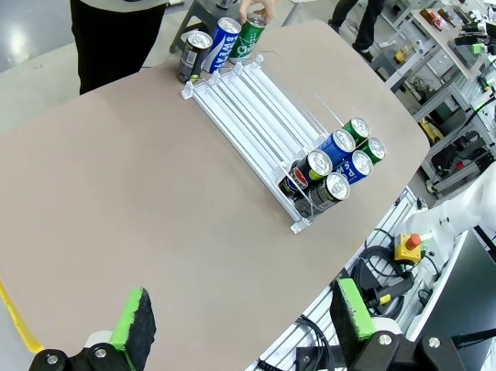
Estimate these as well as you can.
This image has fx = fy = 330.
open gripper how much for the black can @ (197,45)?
1.8 inches.

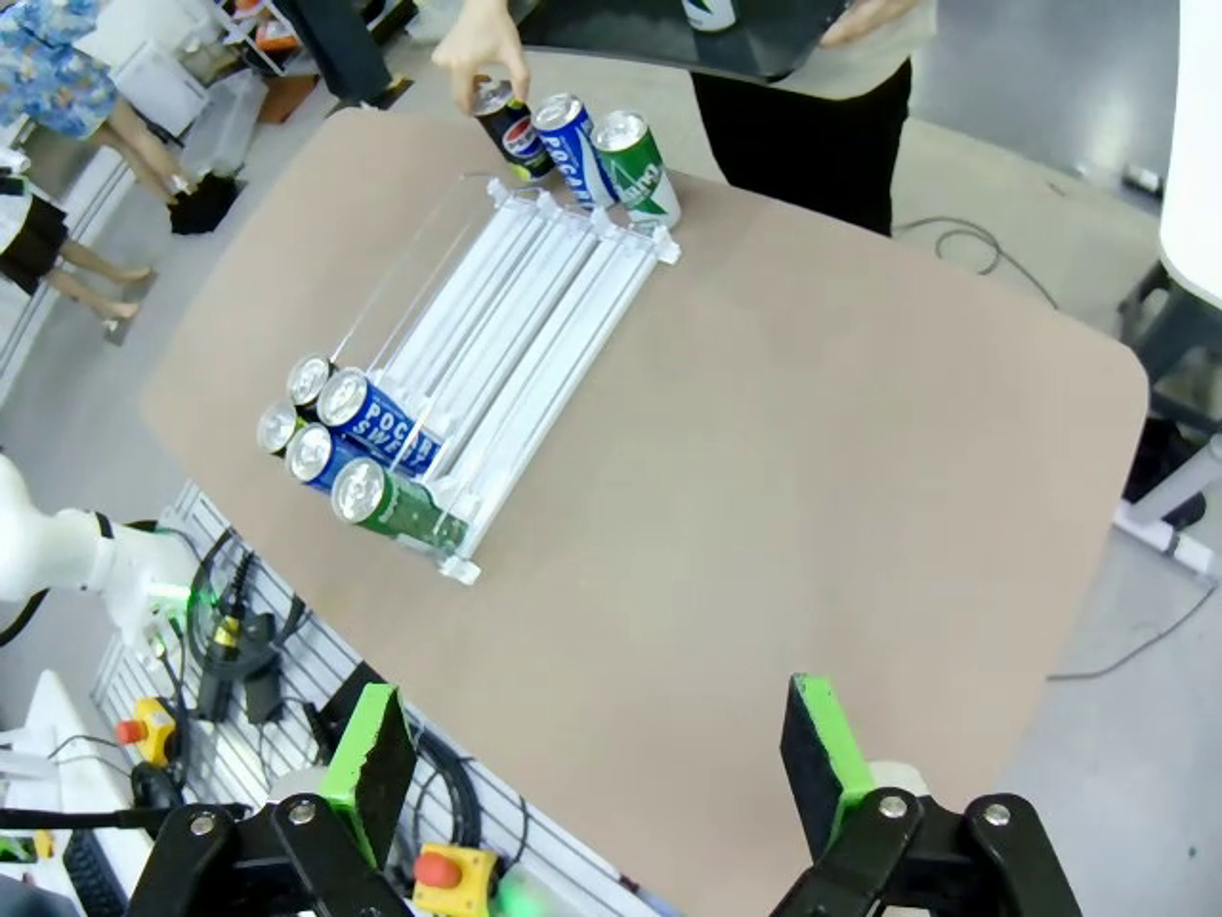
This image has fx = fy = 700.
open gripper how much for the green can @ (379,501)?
1.9 inches.

